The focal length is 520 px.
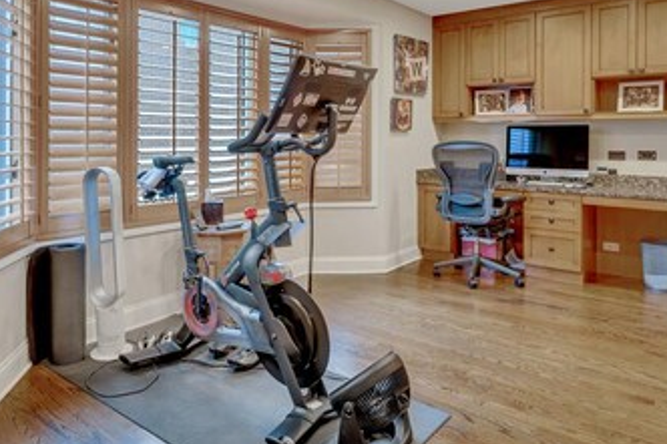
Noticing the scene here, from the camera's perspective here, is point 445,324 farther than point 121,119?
Yes

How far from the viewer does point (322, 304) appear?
4099 millimetres

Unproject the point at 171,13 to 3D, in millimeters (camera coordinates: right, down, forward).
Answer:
(-1143, -1475, 3350)

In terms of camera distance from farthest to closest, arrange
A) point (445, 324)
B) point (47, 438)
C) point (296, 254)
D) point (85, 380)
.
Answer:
1. point (296, 254)
2. point (445, 324)
3. point (85, 380)
4. point (47, 438)

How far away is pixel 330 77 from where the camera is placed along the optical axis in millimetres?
2238

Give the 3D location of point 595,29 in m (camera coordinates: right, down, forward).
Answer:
(2.28, -1.76, 4.90)

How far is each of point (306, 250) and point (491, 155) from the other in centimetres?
175

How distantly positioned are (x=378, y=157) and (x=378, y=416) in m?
3.04

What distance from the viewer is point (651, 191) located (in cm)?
470

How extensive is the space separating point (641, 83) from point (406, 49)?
6.58 feet

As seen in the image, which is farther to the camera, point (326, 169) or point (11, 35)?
point (326, 169)

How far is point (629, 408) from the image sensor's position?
2.85m

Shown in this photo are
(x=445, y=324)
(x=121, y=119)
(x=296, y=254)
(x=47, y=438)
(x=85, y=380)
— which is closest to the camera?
(x=47, y=438)

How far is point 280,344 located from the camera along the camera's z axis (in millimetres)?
2302

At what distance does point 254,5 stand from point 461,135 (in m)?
2.98

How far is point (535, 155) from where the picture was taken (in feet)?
17.8

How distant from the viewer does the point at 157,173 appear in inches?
108

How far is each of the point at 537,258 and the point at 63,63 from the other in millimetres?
4291

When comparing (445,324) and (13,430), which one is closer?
(13,430)

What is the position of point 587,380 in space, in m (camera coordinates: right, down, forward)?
(1.25, 0.77, 3.12)

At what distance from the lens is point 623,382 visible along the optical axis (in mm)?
3127

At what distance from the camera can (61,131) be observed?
2793 mm

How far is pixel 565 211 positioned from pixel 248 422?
358 cm
